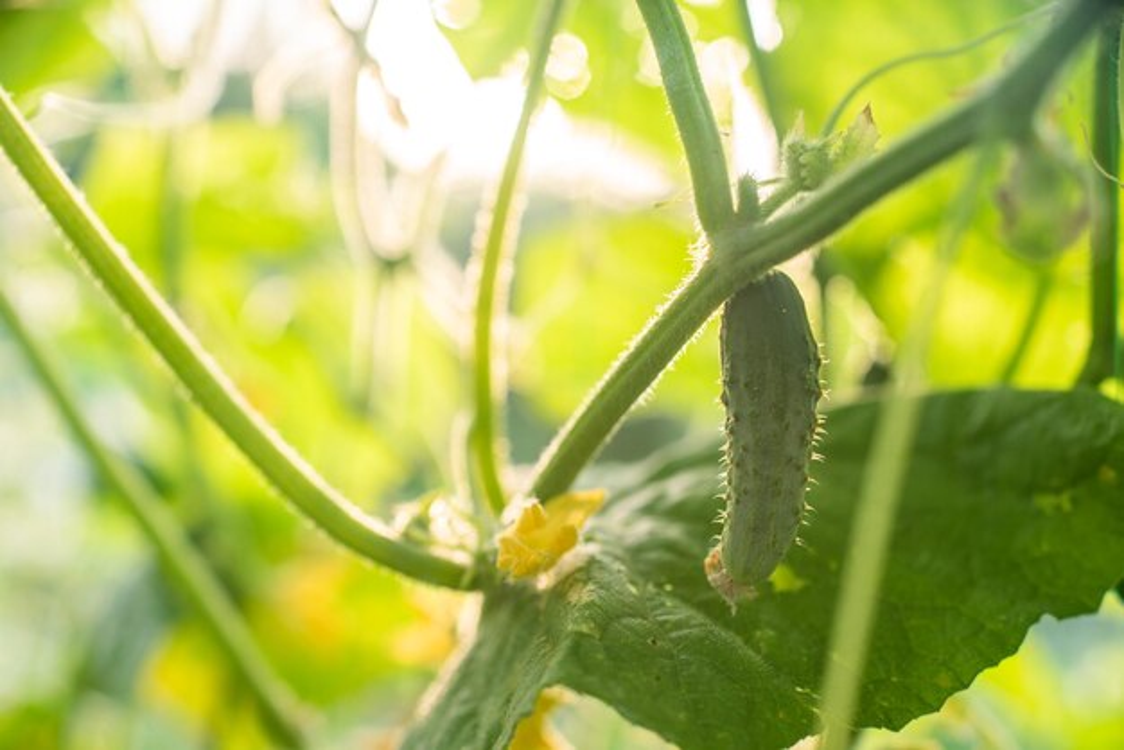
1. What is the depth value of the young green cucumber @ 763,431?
47.8 cm
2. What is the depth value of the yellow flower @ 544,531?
54.8 cm
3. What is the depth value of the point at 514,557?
54.9 cm
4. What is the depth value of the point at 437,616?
75.3 cm
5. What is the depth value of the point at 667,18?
50.8 cm
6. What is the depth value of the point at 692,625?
53.3 cm
